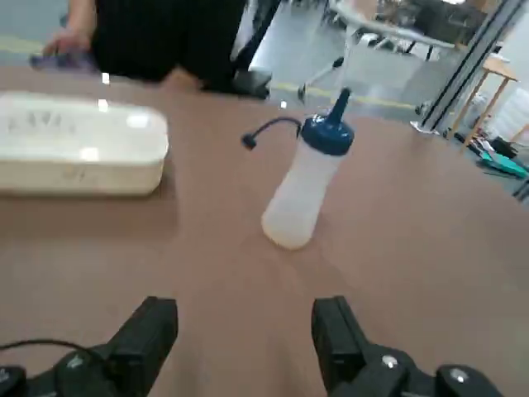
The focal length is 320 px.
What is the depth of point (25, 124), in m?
0.34
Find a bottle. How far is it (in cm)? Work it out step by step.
Position in the image: (326, 138)
Edge pixels: (294, 158), (333, 175)
Size in pixels = sqrt((333 - 294)^2 + (175 - 158)^2) = 43 px
Actual size ≈ 4.4 cm
Depth = focal length * actual size / size in pixels = 320 * 4.4 / 43 = 32.7 cm
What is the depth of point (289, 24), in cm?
457.6
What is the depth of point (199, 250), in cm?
36.3
